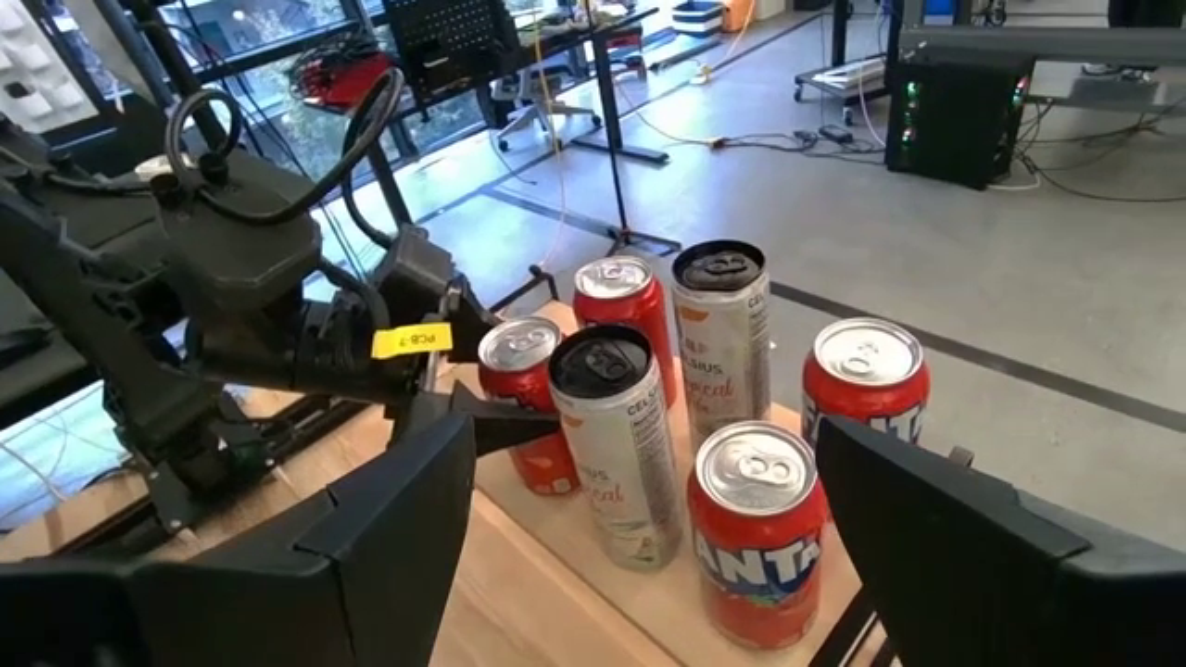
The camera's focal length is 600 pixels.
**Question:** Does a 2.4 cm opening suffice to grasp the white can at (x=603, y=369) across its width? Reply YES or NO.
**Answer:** NO

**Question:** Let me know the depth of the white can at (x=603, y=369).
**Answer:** about 11.7 in

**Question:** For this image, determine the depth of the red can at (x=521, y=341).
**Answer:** about 15.2 in

